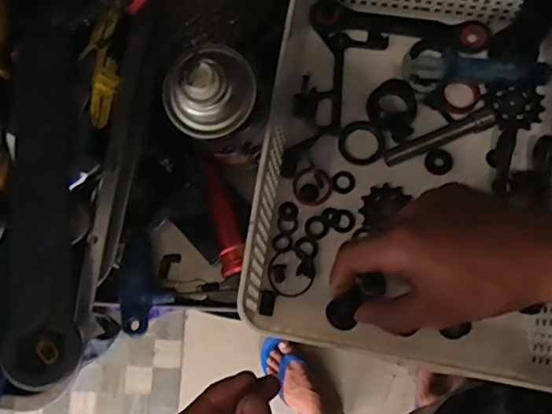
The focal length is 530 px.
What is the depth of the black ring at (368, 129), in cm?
47.7
